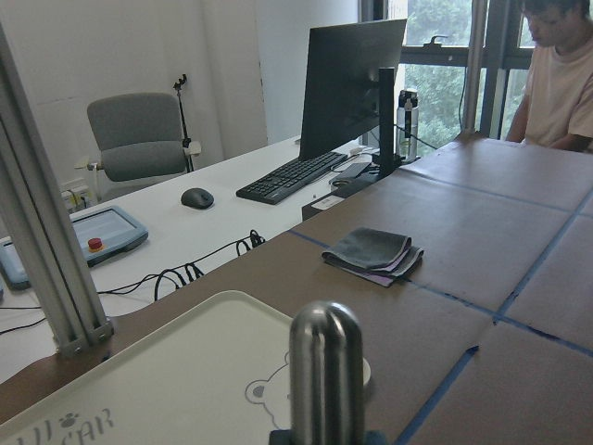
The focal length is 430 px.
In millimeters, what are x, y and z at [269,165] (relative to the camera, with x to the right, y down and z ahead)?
(-97, -208, 1505)

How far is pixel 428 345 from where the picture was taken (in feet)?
1.786

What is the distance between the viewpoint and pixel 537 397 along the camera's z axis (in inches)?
18.34

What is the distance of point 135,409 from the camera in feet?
1.570

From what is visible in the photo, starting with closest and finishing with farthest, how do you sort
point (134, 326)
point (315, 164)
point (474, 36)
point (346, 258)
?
point (134, 326), point (346, 258), point (474, 36), point (315, 164)

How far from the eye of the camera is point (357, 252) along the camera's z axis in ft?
2.389

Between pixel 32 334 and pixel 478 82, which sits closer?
pixel 32 334

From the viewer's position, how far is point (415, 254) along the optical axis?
2.355 feet

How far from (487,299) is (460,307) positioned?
0.046 meters

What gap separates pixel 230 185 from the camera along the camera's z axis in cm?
135.1

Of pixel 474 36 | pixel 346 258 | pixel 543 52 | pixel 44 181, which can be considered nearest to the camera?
pixel 44 181

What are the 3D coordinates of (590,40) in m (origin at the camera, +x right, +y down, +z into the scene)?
(1.091, -0.687, 1.589)

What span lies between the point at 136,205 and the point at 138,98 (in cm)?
119.9

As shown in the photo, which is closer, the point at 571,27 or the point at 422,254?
the point at 422,254

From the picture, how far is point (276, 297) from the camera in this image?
2.138 ft

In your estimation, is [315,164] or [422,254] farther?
[315,164]

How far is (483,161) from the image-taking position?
1116 mm

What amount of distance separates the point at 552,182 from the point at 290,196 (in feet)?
2.168

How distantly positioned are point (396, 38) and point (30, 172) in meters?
1.135

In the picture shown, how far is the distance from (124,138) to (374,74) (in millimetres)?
1505

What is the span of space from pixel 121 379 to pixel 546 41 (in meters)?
1.838

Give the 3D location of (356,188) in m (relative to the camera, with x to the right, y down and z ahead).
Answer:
(0.152, -0.094, 1.108)

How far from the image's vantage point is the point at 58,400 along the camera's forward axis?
0.494m
